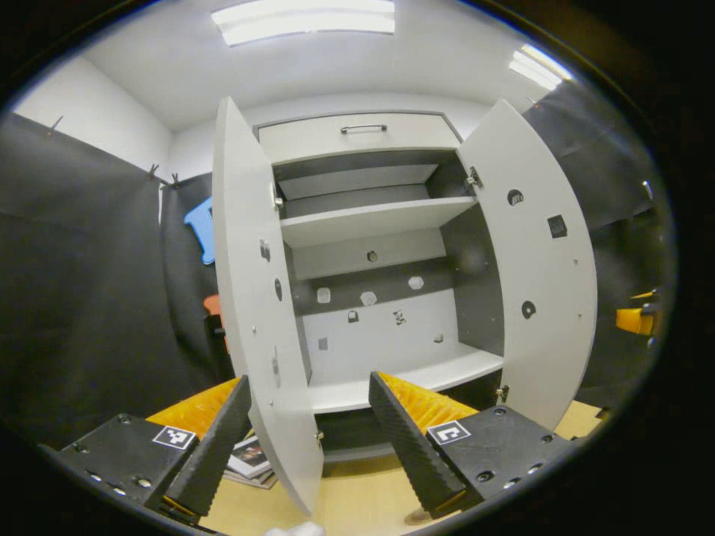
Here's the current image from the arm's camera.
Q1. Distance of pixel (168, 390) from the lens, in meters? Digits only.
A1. 0.576

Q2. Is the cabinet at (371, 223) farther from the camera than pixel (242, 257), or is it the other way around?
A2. cabinet at (371, 223)

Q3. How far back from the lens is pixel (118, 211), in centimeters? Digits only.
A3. 50.6

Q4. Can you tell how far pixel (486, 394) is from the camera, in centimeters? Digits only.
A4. 49.3

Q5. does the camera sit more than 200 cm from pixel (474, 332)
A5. No.

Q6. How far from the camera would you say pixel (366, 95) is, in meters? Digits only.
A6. 1.467

